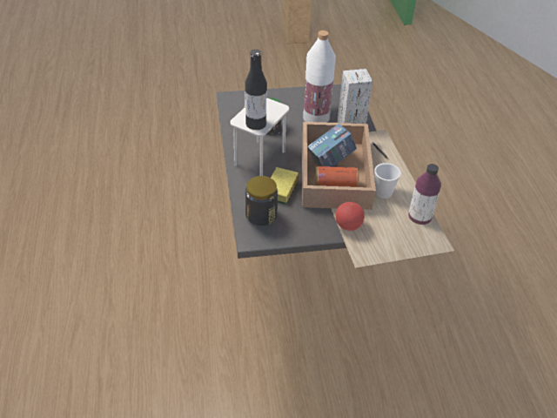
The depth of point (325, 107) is 201 cm.
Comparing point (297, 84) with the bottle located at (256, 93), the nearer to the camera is the bottle located at (256, 93).
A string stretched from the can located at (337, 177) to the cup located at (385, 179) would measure 14 cm.
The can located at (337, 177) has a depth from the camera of 178 cm.
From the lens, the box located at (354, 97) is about 192 cm away.
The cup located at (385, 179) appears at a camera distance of 175 cm.
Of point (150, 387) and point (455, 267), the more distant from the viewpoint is point (455, 267).
